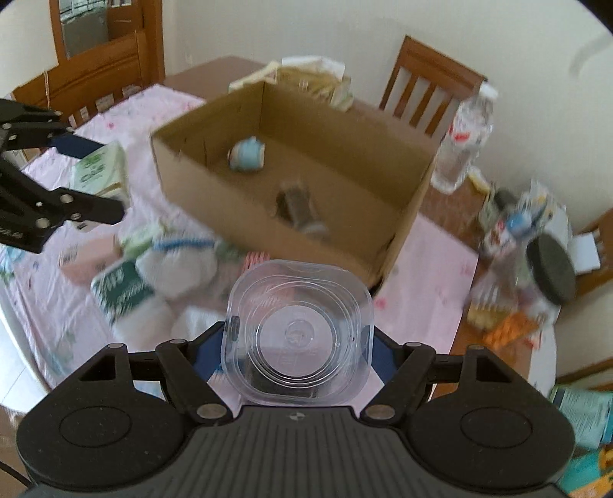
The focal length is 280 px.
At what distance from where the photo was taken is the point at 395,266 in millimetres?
360

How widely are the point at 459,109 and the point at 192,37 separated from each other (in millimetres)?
1903

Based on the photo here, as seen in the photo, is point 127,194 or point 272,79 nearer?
point 127,194

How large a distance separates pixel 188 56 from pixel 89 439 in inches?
87.94

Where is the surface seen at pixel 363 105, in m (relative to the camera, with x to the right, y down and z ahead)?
(0.158, -0.376, 0.596)

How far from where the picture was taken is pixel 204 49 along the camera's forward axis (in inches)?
55.95

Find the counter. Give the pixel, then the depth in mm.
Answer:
[421, 268], 366 mm

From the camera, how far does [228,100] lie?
34.4 centimetres

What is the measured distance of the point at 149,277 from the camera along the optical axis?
0.811ft

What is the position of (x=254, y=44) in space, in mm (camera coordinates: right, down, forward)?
(-236, -1236, 1249)

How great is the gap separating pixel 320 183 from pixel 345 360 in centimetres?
33.5

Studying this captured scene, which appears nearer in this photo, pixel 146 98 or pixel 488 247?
pixel 488 247

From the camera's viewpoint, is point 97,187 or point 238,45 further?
point 238,45

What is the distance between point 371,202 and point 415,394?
377mm

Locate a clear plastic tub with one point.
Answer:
(298,333)

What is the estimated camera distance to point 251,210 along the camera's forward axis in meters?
0.245

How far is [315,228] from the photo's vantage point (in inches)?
12.07

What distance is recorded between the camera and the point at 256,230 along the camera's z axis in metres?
0.265

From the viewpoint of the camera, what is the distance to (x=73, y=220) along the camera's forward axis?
0.129 metres
